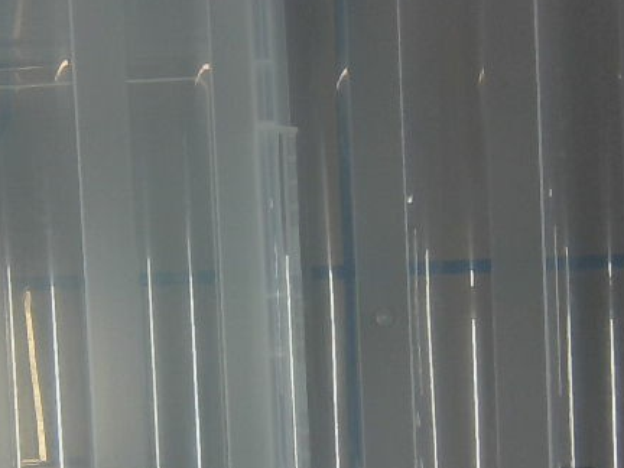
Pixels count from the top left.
Is the camera more than 0.3 m away from the spot at (364, 158)?
=> Yep
At what distance from the camera does the spot at (344, 23) appear?
=> 0.482 m
Quick one: depth of the spot at (475, 169)?
=> 0.488 m
How far is the spot at (470, 254) from where the picture was taken?
=> 0.489 m
